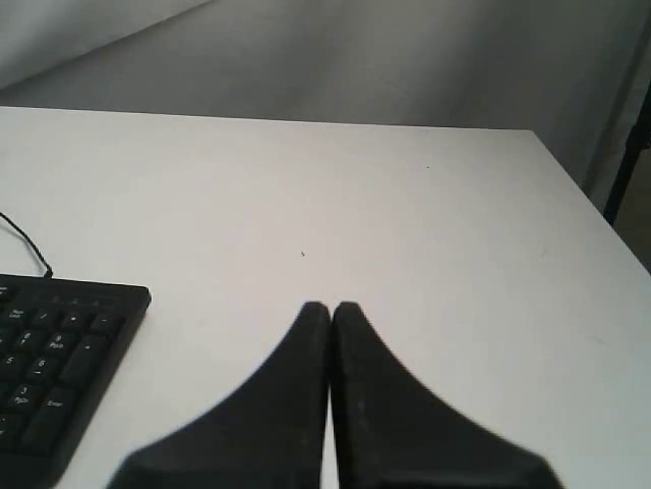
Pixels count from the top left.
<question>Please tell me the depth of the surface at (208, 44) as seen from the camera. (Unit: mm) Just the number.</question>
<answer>852</answer>
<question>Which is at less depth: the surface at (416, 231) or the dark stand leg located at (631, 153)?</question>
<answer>surface at (416, 231)</answer>
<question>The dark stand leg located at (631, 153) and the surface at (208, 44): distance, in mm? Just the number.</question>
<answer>739</answer>
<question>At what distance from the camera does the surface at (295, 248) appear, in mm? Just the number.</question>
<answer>435</answer>
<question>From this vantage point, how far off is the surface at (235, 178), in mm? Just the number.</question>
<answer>528</answer>
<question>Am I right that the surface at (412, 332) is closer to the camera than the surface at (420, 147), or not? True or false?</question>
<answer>True.</answer>
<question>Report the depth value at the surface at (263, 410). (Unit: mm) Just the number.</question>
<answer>69</answer>
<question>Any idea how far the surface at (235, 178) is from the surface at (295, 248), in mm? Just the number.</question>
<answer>135</answer>
